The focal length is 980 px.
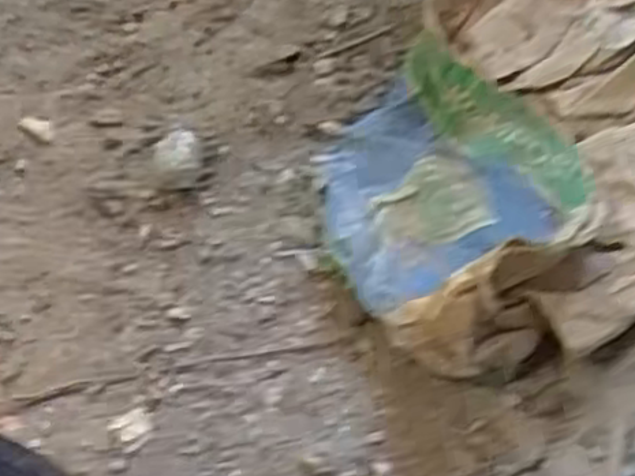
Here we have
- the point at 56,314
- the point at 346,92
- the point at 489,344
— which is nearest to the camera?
the point at 489,344

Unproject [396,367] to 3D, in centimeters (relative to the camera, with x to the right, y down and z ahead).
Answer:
(4.8, 7.8, 58.6)

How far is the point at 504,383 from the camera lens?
57.8cm

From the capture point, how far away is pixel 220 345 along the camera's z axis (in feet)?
1.968

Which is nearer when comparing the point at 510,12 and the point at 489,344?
the point at 489,344

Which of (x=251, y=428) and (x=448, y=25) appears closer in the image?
(x=251, y=428)

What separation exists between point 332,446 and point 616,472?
162 millimetres

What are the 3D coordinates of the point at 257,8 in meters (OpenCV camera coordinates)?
(-0.045, -0.174, 0.736)

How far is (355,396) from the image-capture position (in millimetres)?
576

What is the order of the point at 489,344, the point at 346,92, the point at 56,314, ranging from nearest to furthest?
the point at 489,344, the point at 56,314, the point at 346,92

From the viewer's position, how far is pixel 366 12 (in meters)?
0.719

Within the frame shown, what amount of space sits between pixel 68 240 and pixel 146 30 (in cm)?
18.8

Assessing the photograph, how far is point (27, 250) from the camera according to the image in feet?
2.118

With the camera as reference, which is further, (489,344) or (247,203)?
(247,203)

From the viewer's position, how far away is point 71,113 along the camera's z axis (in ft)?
2.316

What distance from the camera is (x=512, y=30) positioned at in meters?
0.670

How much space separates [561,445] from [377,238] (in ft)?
0.541

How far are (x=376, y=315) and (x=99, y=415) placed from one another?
6.69 inches

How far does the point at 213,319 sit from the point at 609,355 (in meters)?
0.244

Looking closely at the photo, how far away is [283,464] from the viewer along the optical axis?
1.824 feet

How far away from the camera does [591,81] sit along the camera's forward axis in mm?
646

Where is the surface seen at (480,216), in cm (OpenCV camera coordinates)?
(10.2, -1.4, 60.8)

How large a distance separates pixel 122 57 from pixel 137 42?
1.7cm
